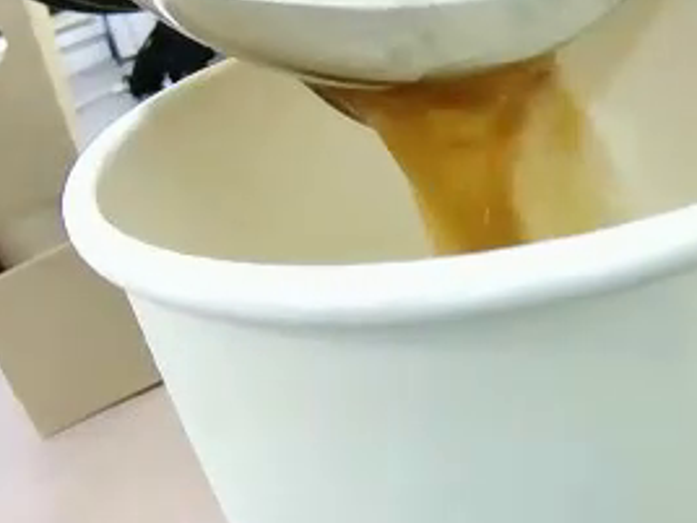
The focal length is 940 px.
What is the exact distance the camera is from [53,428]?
1.589 ft

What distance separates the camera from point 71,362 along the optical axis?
0.476 meters

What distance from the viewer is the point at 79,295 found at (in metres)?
0.464

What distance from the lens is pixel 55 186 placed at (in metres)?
0.537

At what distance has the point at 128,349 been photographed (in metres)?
0.486

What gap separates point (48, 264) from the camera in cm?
45.1

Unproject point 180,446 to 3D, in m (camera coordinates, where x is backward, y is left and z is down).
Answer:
(-0.443, 0.081, 0.087)

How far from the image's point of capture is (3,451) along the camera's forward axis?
47.9 centimetres

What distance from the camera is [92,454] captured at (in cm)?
45.7

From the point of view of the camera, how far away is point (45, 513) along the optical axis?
422 millimetres
